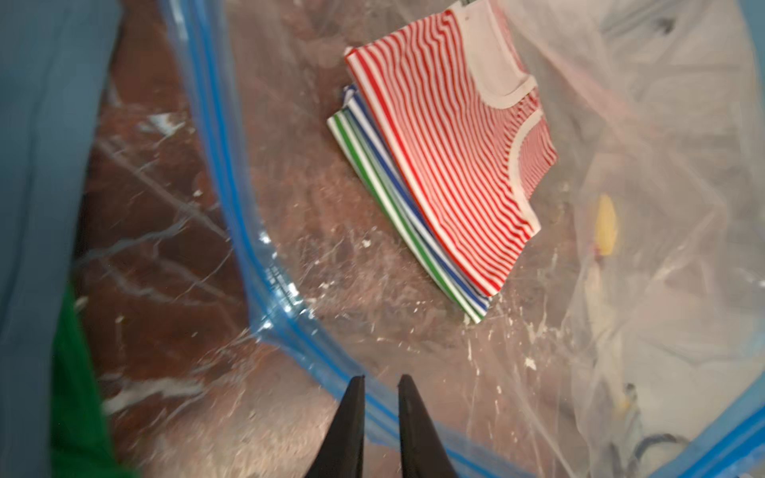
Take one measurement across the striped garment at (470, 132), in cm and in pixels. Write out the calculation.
Actual size ≈ 19.7 cm
Edges: (415, 22), (525, 243)
Size in the image = √((525 - 415)² + (243 - 22)²) = 247 px
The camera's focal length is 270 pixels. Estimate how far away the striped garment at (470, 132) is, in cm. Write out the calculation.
Depth = focal length × actual size / size in the image = 270 × 19.7 / 247 = 21.5 cm
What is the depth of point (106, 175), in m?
0.111
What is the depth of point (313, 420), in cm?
15.0
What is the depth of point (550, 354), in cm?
34.6
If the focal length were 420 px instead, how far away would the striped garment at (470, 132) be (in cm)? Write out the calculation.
Depth = focal length × actual size / size in the image = 420 × 19.7 / 247 = 33.5 cm
